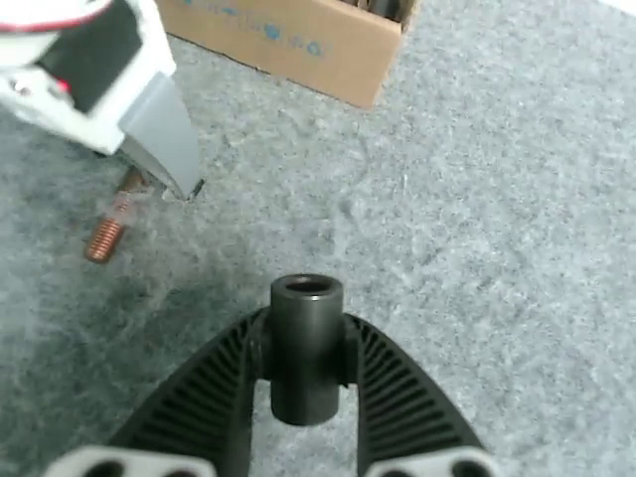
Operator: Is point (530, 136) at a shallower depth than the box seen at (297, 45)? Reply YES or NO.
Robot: NO.
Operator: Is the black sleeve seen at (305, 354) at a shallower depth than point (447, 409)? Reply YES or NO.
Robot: NO.
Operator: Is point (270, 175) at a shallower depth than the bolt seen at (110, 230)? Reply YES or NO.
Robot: NO.
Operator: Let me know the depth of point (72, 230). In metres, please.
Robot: About 0.179 m.
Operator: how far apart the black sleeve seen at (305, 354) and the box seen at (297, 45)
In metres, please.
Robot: About 0.170 m.
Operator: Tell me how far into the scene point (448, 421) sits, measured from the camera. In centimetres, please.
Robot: About 8.4 cm.
